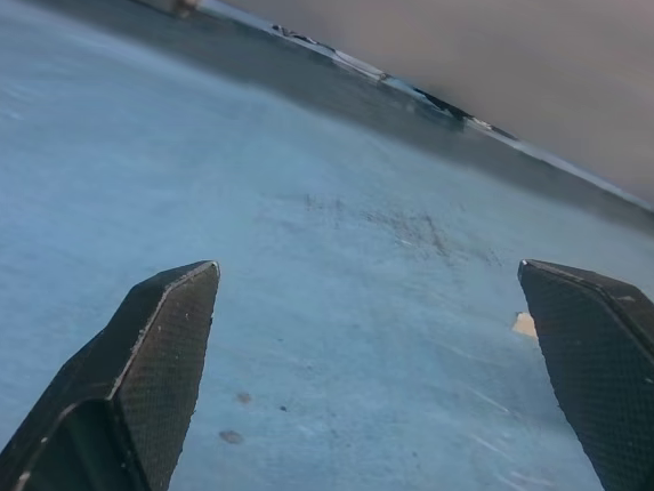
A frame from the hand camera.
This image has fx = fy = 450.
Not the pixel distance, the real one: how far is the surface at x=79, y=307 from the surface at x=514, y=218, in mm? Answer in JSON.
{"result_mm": 407}
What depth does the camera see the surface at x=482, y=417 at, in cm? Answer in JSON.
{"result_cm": 21.1}
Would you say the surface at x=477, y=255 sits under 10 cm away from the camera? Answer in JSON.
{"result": false}
